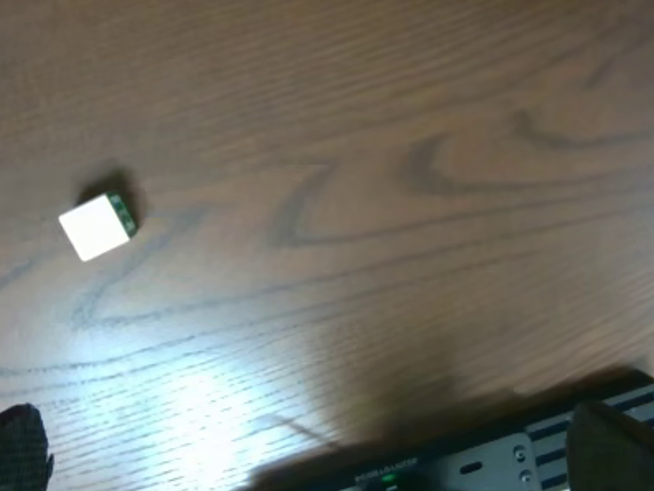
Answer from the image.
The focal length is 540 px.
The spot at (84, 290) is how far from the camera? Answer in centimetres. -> Approx. 33.4cm
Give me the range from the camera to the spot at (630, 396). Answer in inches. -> Approx. 15.0in
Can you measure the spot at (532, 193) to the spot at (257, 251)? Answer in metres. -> Approx. 0.188m
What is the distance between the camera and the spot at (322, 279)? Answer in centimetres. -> Approx. 35.5cm
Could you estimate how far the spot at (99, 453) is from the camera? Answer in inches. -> Approx. 14.0in
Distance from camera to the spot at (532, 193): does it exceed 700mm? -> No
